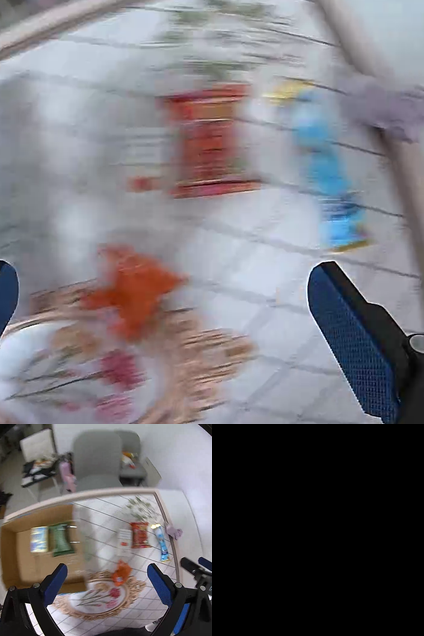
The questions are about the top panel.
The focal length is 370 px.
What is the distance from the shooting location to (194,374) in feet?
1.107

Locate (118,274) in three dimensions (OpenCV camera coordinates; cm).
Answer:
(-8.9, 6.2, 34.9)

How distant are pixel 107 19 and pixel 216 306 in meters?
0.336

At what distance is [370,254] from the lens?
1.106ft

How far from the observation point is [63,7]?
1.256 feet

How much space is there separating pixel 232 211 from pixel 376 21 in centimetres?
27.4

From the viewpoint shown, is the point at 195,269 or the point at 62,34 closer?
the point at 195,269

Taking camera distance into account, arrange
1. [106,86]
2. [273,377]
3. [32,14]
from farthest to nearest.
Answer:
1. [32,14]
2. [106,86]
3. [273,377]

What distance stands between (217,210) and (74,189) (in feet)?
0.481

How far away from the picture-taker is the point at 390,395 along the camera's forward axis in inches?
2.65

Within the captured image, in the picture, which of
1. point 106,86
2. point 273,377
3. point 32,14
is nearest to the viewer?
point 273,377

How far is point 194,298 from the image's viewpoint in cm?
34.4

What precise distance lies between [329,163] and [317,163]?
0.042 feet

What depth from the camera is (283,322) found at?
13.27 inches

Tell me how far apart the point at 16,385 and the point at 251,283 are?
0.284 metres

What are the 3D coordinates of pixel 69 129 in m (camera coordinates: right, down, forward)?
(-0.150, -0.085, 0.366)

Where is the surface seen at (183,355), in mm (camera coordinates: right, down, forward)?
(-24, 140, 340)

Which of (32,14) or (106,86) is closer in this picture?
(106,86)

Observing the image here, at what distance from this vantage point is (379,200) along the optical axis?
341 mm

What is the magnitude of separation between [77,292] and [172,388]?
0.445 ft

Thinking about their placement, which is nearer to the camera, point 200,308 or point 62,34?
point 200,308

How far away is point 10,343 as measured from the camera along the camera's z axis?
0.349 meters

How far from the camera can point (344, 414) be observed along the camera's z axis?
1.063 ft
